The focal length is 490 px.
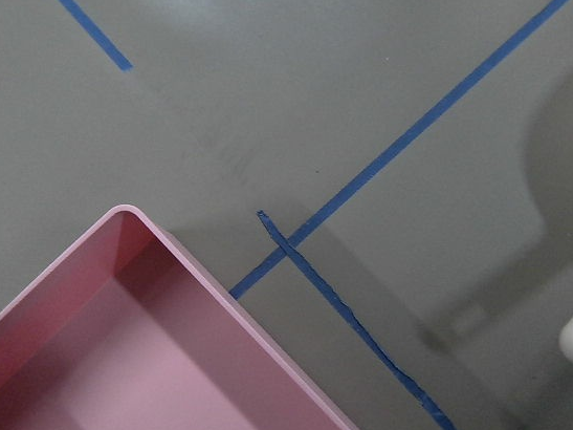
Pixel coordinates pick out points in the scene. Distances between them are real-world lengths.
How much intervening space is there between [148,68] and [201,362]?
25.4cm

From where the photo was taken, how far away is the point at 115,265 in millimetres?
384

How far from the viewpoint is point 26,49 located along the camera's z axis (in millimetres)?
421

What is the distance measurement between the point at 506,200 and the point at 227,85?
0.839ft

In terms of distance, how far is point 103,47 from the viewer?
42.2 cm

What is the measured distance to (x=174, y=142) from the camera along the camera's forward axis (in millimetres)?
415

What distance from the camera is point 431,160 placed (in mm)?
416

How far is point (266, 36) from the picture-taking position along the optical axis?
425 millimetres

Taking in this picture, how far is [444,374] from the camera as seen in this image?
0.399 metres

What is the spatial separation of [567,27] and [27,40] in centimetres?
47.3

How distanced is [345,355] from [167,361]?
145 millimetres

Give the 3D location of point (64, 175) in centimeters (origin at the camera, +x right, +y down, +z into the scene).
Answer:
(-19.0, -3.4, 41.1)

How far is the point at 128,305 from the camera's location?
398mm

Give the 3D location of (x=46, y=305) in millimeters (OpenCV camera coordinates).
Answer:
(-170, 64, 341)

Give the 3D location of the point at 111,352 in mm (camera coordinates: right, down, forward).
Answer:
(-143, 112, 394)

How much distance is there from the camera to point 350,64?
0.423 meters

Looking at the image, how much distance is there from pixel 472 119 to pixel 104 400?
0.385 metres

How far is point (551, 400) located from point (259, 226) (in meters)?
0.275
